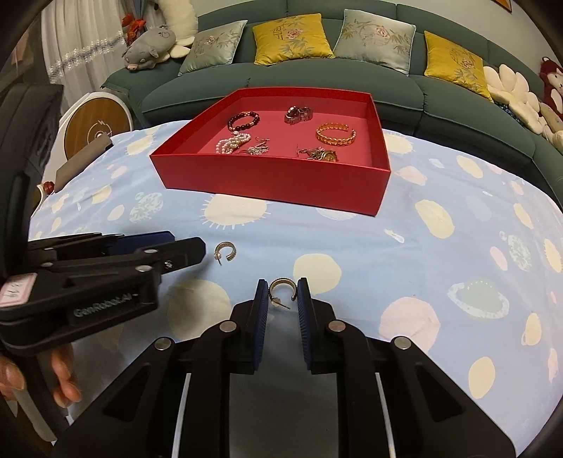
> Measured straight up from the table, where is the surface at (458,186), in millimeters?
Around 0 millimeters.
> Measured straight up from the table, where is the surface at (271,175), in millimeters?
Around 31 millimeters.
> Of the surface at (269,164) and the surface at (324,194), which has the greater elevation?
The surface at (269,164).
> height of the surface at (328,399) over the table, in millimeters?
Around 0 millimeters.
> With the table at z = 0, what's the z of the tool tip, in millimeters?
Around 18 millimeters.
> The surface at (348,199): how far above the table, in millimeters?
Around 16 millimeters.
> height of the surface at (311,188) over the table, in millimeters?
Around 22 millimeters.
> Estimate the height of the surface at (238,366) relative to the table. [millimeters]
Around 61 millimeters.
